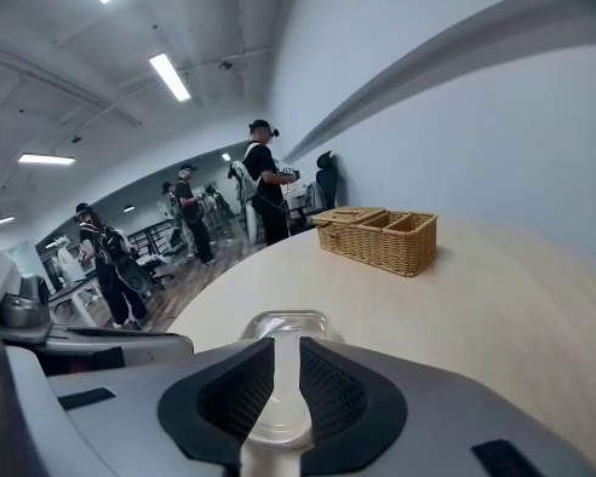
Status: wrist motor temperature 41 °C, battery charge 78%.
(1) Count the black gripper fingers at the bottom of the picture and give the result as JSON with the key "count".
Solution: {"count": 2}
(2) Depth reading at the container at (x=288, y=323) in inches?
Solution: 9.2 inches.
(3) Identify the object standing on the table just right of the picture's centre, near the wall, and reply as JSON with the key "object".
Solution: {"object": "wicker basket"}
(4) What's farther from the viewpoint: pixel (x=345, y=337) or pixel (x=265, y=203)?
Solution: Pixel (x=265, y=203).
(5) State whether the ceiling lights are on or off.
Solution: They are on
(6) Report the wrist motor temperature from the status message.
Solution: The wrist motor temperature is 41 °C.
